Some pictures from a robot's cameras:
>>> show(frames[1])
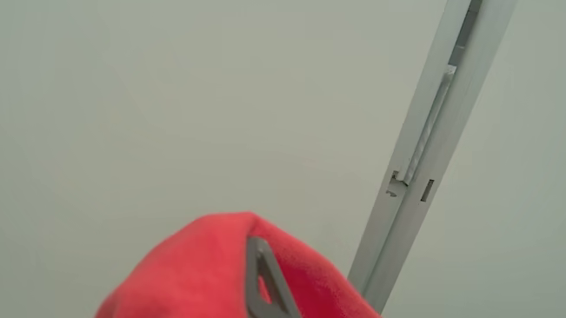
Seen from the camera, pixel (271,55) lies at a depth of 0.574 m.
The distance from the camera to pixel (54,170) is 0.567 m.
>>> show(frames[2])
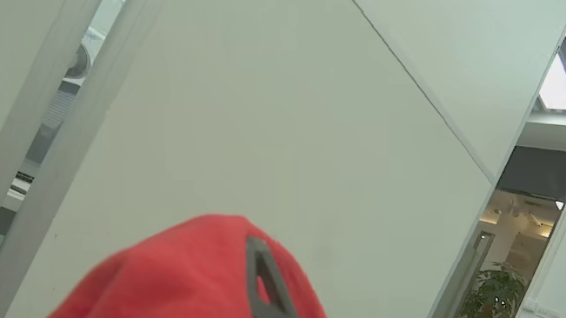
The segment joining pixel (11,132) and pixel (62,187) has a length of 0.084 m.
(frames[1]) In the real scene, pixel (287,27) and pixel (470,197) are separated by 0.368 m, point to point.
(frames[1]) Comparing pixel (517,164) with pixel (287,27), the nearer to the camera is pixel (287,27).
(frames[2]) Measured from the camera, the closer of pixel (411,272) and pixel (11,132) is pixel (11,132).
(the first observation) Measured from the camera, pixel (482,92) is 0.635 m away.
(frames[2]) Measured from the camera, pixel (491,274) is 4.342 m away.
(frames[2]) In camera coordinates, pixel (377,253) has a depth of 0.902 m.
